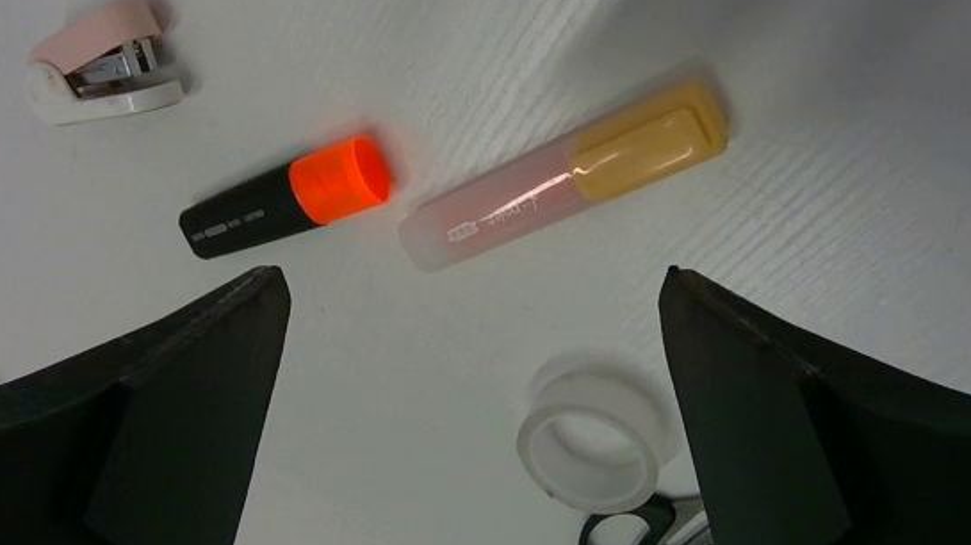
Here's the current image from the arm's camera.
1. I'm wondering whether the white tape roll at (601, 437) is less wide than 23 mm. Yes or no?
No.
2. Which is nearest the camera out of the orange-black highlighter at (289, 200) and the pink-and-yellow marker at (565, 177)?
The pink-and-yellow marker.
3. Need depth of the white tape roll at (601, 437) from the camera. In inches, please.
10.4 in.
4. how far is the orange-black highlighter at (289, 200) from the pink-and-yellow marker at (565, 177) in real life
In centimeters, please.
10.7 cm.
